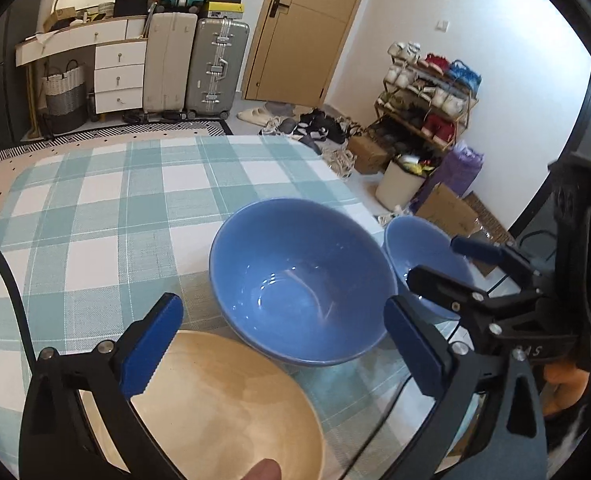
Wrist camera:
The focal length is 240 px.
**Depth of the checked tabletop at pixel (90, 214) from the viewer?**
30.6 centimetres

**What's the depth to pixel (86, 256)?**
26.0 centimetres

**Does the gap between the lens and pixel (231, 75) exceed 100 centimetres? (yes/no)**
Yes

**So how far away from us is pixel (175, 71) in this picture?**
142.6 centimetres

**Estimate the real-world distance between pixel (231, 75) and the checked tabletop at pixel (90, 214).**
193.3 centimetres

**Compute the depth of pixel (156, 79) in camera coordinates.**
140.0 centimetres

